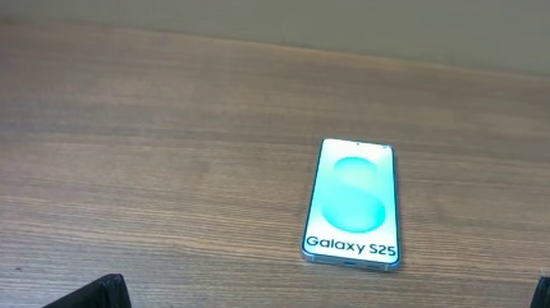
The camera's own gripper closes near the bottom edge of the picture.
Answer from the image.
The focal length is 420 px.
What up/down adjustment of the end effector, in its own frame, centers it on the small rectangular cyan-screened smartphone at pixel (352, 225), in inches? 4 in down
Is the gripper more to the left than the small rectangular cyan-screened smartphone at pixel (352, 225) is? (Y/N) Y
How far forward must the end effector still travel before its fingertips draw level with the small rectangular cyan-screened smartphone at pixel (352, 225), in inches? approximately 7 in
